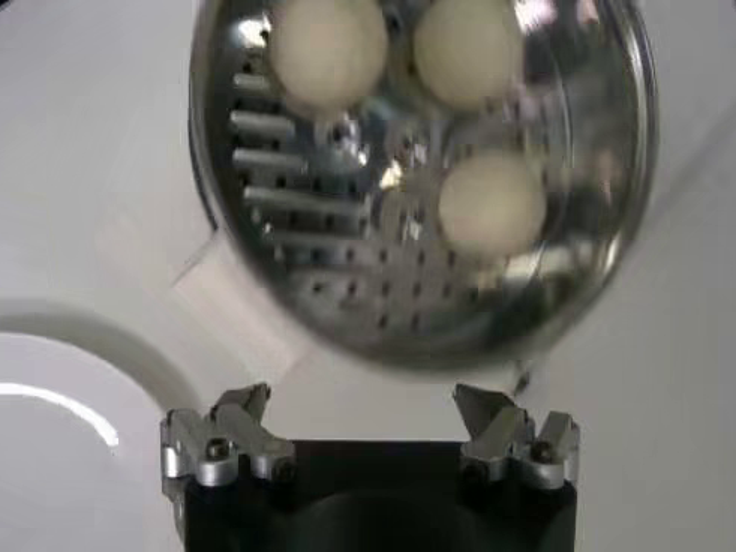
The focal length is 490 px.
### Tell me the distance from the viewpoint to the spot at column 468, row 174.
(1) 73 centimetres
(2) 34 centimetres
(2) 34 centimetres

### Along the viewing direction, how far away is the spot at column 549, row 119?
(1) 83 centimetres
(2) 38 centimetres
(2) 38 centimetres

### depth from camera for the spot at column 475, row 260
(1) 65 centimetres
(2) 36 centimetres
(2) 36 centimetres

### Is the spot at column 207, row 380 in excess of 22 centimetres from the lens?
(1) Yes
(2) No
(1) Yes

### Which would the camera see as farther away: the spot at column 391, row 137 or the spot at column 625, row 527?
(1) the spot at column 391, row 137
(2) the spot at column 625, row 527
(2) the spot at column 625, row 527

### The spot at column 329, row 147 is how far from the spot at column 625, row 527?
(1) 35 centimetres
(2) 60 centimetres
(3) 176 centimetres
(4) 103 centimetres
(2) 60 centimetres

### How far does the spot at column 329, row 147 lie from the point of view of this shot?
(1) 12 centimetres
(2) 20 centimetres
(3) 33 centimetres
(3) 33 centimetres

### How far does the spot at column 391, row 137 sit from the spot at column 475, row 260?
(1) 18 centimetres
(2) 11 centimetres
(2) 11 centimetres

